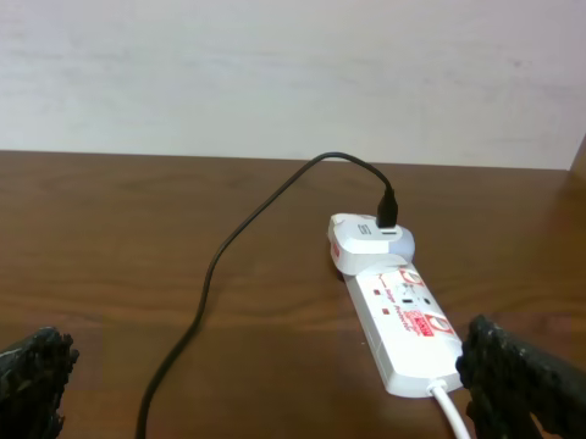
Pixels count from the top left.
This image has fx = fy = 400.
Depth-wise, which is further back, the spot at pixel x=518, y=417 or the spot at pixel x=139, y=62?
(a) the spot at pixel x=139, y=62
(b) the spot at pixel x=518, y=417
Answer: a
Depth-wise, which is further back, the spot at pixel x=256, y=111 or the spot at pixel x=17, y=338?
(a) the spot at pixel x=256, y=111
(b) the spot at pixel x=17, y=338
Answer: a
Depth-wise, which is further back, the spot at pixel x=227, y=189 or the spot at pixel x=488, y=345?
(a) the spot at pixel x=227, y=189
(b) the spot at pixel x=488, y=345
Answer: a
What's the depth to the spot at pixel x=242, y=29?
(a) 52.3 centimetres
(b) 31.6 centimetres
Answer: a
